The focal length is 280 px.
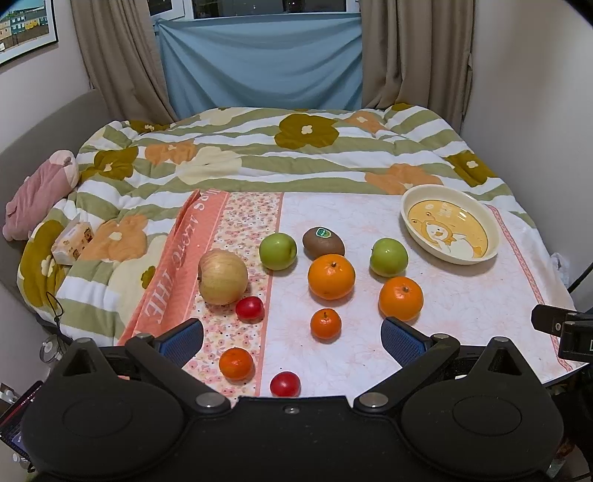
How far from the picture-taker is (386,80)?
110.3 centimetres

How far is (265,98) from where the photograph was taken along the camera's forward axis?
1441 mm

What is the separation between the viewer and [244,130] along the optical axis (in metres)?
1.119

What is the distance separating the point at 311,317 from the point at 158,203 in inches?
29.96

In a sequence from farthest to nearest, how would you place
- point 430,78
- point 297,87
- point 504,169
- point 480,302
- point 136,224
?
point 297,87 → point 430,78 → point 504,169 → point 136,224 → point 480,302

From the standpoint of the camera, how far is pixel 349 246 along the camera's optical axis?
431 mm

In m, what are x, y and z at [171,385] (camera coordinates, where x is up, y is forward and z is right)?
(-0.035, 0.065, -0.033)

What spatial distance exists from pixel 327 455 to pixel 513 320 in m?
0.430

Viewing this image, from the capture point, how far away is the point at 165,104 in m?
1.313

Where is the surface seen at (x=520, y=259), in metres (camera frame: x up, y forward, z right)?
(-0.004, 0.390, 0.429)

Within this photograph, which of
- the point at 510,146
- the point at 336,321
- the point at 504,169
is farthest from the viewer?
the point at 504,169

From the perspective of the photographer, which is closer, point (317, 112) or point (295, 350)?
point (295, 350)

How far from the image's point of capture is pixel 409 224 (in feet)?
1.341

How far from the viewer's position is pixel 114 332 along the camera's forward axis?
0.586 m

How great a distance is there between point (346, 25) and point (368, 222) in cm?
138.1

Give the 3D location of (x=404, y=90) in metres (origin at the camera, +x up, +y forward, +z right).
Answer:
(0.835, 1.115, 0.559)

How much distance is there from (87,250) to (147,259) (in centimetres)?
22.3

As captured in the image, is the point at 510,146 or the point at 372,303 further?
the point at 510,146

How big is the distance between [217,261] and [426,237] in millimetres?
335

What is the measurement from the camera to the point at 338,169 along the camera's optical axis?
0.897 metres

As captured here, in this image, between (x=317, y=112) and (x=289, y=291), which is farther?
(x=317, y=112)

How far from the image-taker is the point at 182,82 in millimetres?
1328

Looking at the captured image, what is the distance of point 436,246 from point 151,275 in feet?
2.159
